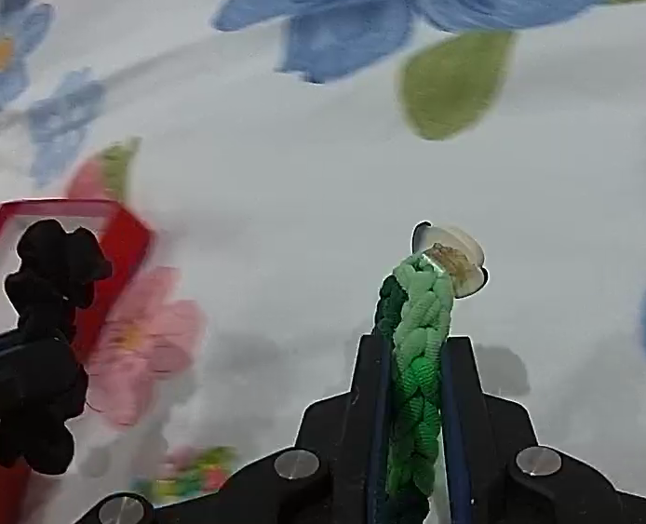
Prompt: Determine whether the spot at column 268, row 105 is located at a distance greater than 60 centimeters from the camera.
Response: no

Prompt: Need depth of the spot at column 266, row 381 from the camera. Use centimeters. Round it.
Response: 21 centimeters

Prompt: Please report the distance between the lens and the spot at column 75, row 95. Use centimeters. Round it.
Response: 43 centimeters

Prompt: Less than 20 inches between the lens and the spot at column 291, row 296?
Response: yes

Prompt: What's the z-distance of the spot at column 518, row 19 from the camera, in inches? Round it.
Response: 10 inches

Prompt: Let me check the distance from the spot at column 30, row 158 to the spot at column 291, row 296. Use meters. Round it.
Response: 0.36 meters

